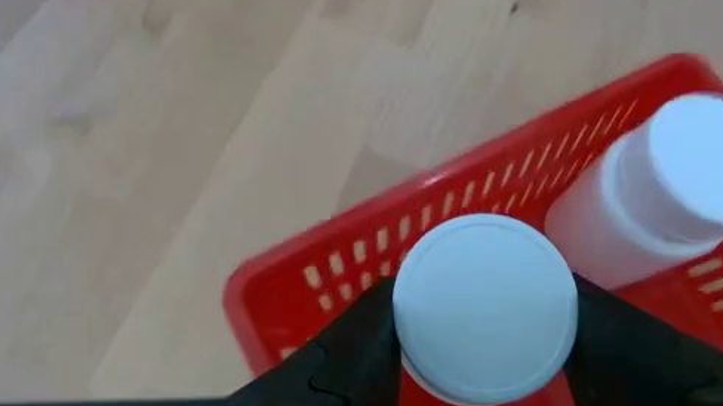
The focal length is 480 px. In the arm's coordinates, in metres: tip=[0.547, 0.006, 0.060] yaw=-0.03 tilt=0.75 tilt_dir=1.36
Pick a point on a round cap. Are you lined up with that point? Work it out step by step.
Round cap: at (486, 303)
Going straight down, the gripper lands at: (473, 290)
Gap right in the picture ≈ -0.002 m
Gap up in the picture ≈ -0.006 m
Picture right, in the arm's axes = (cos(yaw), sin(yaw)) = (cos(-0.03), sin(-0.03)) = (1.000, -0.030)
Picture up, in the arm's axes = (-sin(yaw), cos(yaw)) = (0.030, 1.000)
Move = gap right · picture right + gap up · picture up = -0.002 · (1.000, -0.030) + (-0.006) · (0.030, 1.000) = (-0.002, -0.006) m
Goal = tip + move = (0.547, 0.006) + (-0.002, -0.006) = (0.545, 0.000) m
Distance to move = √((-0.002)² + (-0.006)²) = 0.006 m
Lined up (within 0.02 m)? 0.006 < 0.02, so yes
